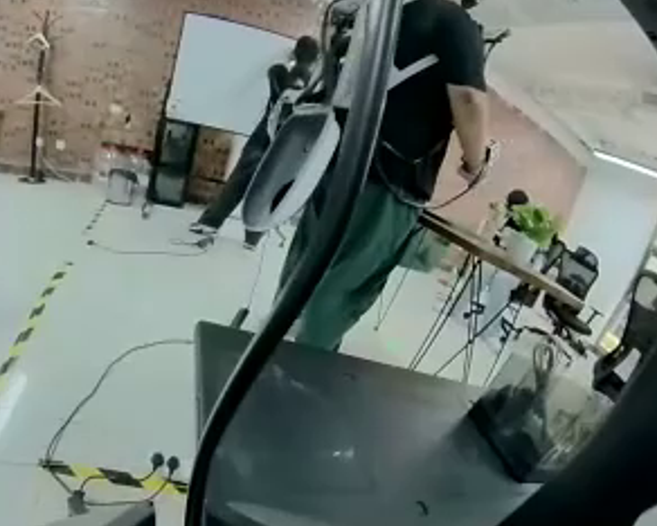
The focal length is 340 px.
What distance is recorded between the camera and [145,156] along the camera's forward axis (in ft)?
9.716

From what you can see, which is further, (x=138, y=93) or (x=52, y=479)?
(x=138, y=93)

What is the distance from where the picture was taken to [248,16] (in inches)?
111.97

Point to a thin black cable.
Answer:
(64, 425)

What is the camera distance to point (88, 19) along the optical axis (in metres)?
2.476

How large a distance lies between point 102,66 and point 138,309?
9.316 ft

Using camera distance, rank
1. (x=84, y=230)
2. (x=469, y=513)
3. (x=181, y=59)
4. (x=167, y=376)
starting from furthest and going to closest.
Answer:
1. (x=181, y=59)
2. (x=84, y=230)
3. (x=167, y=376)
4. (x=469, y=513)

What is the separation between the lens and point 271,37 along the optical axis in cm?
275.6

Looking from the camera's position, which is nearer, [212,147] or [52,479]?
[52,479]

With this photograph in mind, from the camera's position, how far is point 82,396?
0.757 meters

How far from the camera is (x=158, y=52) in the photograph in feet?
9.280

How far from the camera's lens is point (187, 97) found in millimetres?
2625

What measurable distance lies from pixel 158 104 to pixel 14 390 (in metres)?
3.094

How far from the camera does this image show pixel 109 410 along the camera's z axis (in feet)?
2.521

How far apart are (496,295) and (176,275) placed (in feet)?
8.997

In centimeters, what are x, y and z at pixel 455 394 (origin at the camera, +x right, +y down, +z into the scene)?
(15.4, 14.4, 39.7)

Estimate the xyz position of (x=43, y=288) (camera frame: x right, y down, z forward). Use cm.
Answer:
(-122.4, 6.9, 113.6)

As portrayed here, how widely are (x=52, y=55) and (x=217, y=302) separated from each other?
3.144 meters
